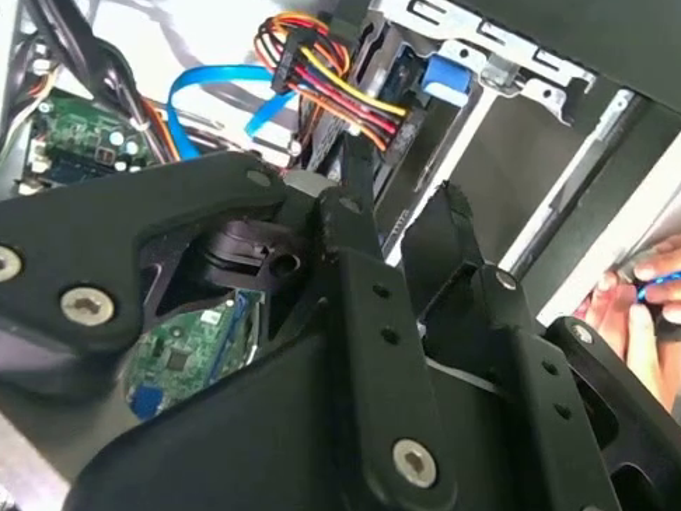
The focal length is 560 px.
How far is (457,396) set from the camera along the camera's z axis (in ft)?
0.285

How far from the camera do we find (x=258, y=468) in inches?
2.50

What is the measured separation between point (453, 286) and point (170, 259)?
0.206ft

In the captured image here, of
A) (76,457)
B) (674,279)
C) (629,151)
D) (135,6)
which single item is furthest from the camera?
(674,279)

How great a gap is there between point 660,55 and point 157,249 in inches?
6.84

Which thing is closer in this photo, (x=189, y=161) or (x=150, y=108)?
(x=189, y=161)

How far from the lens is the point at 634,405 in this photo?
3.93 inches

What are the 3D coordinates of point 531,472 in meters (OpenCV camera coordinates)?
(0.025, 0.028, 0.073)

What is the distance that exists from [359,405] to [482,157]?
0.875 ft

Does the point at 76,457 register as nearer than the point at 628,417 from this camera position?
Yes

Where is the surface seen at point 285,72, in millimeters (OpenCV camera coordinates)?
(-20, -65, 194)

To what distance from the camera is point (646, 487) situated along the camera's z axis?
0.302ft

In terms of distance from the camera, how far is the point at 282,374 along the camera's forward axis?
3.00 inches

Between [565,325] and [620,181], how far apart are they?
110 millimetres

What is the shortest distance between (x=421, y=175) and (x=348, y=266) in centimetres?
13.4

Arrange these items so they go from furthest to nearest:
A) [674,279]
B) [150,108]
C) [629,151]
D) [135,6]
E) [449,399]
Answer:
[674,279] > [135,6] > [150,108] > [629,151] > [449,399]

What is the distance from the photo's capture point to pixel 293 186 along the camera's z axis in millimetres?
119

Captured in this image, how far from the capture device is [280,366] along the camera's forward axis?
0.255ft

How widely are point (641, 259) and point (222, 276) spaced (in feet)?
1.399

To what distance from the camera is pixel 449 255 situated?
0.427 feet

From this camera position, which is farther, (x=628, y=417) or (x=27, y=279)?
(x=628, y=417)

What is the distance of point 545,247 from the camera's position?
0.217m

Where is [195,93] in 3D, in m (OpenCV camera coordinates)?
(-0.091, -0.102, 0.345)
